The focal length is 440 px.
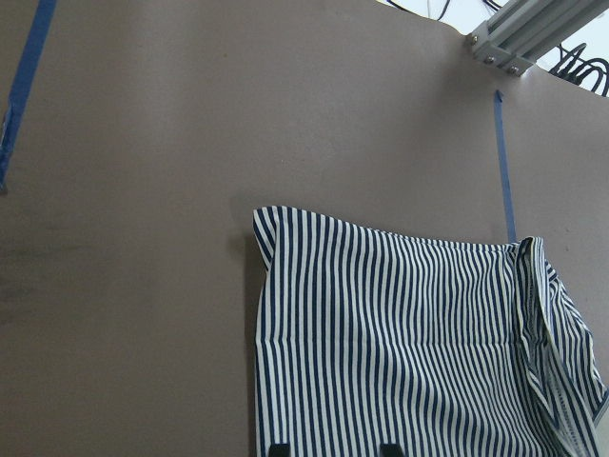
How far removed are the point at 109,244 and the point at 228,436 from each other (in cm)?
13.6

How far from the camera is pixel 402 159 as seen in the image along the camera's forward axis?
38.2 cm

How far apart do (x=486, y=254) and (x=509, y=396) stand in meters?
0.116

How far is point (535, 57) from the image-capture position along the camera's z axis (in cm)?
44.9

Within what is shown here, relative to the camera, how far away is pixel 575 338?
38.7 cm

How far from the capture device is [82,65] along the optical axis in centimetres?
29.2

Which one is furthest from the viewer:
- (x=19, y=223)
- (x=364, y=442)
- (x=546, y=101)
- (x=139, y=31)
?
(x=546, y=101)

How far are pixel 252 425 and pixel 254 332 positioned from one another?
55mm

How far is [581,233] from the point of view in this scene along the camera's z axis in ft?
1.483

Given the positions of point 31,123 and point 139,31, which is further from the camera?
point 139,31

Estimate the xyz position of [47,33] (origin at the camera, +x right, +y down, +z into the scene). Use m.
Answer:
(-0.169, -0.129, 0.289)

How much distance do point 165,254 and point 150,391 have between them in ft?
0.267

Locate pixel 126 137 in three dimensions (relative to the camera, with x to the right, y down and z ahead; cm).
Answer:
(-11.8, -6.1, 29.1)

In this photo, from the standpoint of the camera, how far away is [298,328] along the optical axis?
0.979ft

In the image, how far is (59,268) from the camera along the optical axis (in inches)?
9.98

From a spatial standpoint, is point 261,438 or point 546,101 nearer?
point 261,438

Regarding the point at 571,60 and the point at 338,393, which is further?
the point at 571,60

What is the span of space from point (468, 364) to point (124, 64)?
0.337 m

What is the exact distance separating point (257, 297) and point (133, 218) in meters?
0.094

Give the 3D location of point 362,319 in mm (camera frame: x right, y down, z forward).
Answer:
(41, 64, 319)

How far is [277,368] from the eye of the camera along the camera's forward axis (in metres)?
0.286

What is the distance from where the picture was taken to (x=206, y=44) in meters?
0.336

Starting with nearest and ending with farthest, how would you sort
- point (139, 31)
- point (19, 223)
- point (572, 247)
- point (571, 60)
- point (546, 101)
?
point (19, 223) < point (139, 31) < point (572, 247) < point (546, 101) < point (571, 60)
